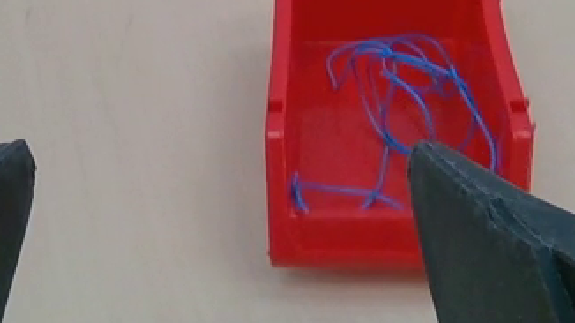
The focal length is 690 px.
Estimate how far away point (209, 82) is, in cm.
44.8
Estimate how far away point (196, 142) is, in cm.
41.8
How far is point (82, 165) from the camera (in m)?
0.416
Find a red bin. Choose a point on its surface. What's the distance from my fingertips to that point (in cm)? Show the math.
Where the fingertips would meet: at (219, 154), depth ≈ 14.9 cm
Red bin: at (383, 237), depth ≈ 32.5 cm
Ahead = object depth - fingertip depth = 32.5 - 14.9 = 17.6 cm
Right of the fingertips ≈ 7.0 cm
Down from the fingertips ≈ 5.8 cm
Straight-line distance = sqrt(ahead^2 + right^2 + down^2) = sqrt(17.6^2 + 7.0^2 + 5.8^2) = 19.8 cm
